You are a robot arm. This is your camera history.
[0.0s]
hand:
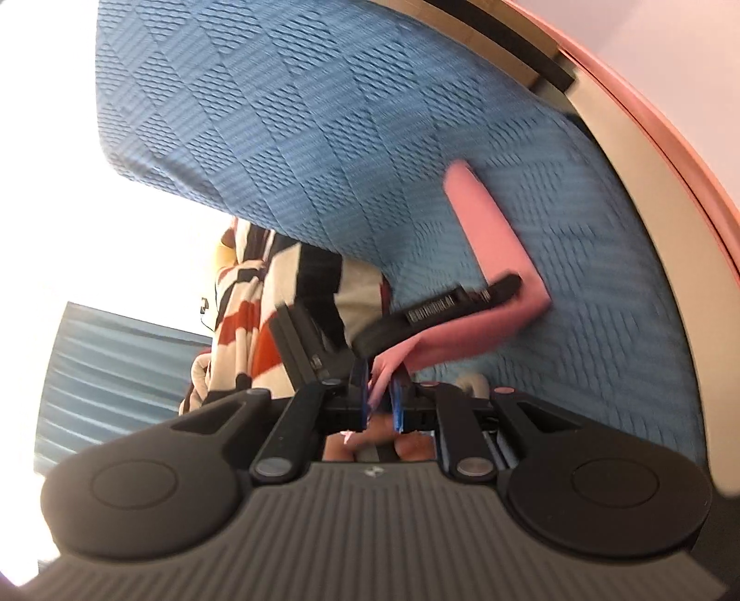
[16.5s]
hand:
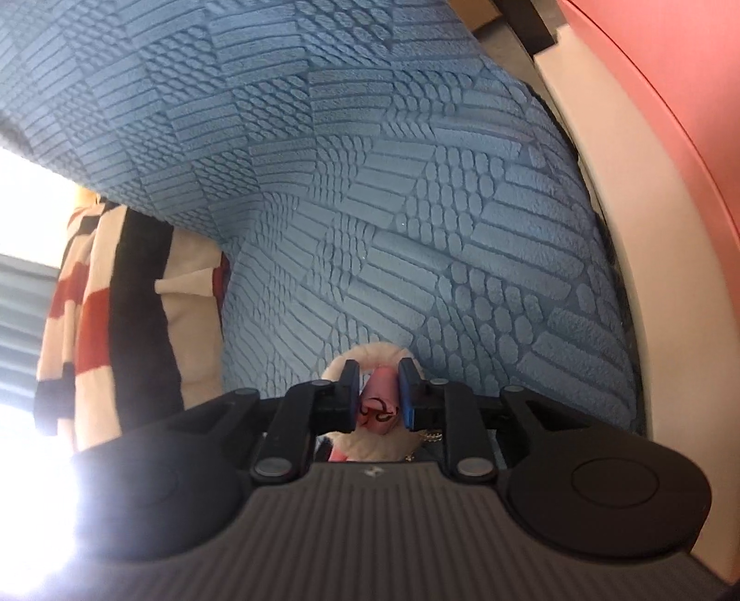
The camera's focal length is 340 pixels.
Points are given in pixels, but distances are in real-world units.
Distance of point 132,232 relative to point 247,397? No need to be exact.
Around 35 cm.
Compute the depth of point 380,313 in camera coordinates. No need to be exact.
Around 20 cm.
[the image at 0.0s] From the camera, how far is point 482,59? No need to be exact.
Around 27 cm.
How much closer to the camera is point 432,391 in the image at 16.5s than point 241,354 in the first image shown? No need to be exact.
48 cm.
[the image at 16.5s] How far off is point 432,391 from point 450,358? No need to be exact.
Around 7 cm.
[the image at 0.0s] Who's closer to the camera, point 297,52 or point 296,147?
Point 297,52.
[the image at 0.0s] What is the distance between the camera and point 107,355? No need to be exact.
Around 212 cm.
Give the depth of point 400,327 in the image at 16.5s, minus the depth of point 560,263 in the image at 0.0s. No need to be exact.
-6 cm.
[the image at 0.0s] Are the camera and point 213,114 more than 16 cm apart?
Yes.
